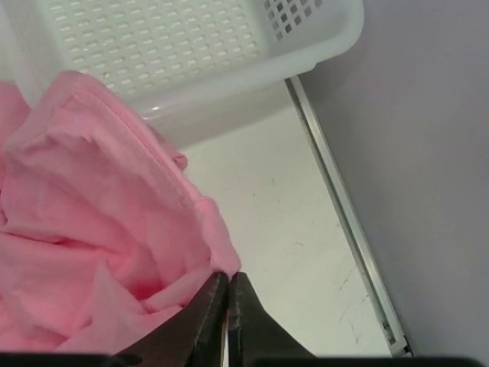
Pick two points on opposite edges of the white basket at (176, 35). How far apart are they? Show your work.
Actual span ≈ 25.1 cm
Edge pixels: (0, 40), (354, 40)
Span in pixels = 354 - 0 = 354 px
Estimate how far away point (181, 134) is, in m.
0.397
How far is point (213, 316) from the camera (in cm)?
10.4
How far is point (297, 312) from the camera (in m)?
0.425
